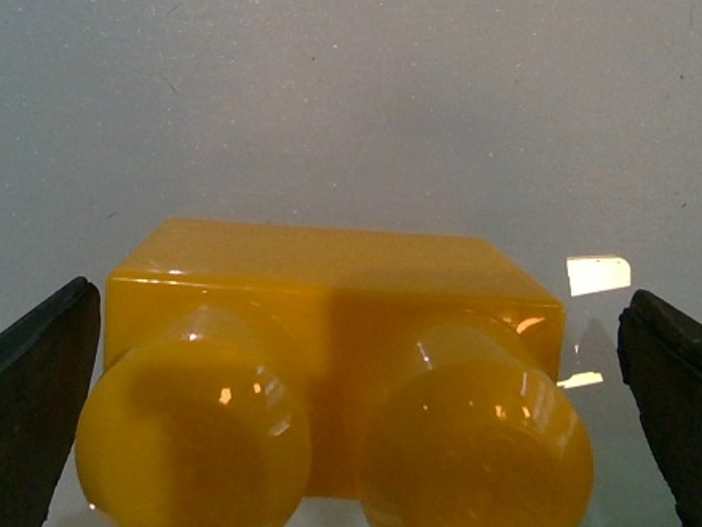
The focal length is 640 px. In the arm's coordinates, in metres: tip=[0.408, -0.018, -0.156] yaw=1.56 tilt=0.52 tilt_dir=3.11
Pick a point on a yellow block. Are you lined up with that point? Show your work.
Yellow block: at (334, 315)
Where the gripper would land: (354, 306)
Offset right in the image: about -0.005 m
Offset up in the image: about 0.003 m
Image right, in the arm's axes = (cos(yaw), sin(yaw)) = (cos(1.56), sin(1.56)) = (0.011, 1.000)
Image up, in the arm's axes = (-sin(yaw), cos(yaw)) = (-1.000, 0.011)
Move = offset right * image right + offset up * image up = -0.005 * (0.011, 1.000) + 0.003 * (-1.000, 0.011) = (-0.003, -0.005) m
Goal = tip + move = (0.408, -0.018) + (-0.003, -0.005) = (0.405, -0.023) m
Length of the move = sqrt((-0.003)^2 + (-0.005)^2) = 0.006 m
Lined up (within 0.02 m)? 0.006 < 0.02, so yes
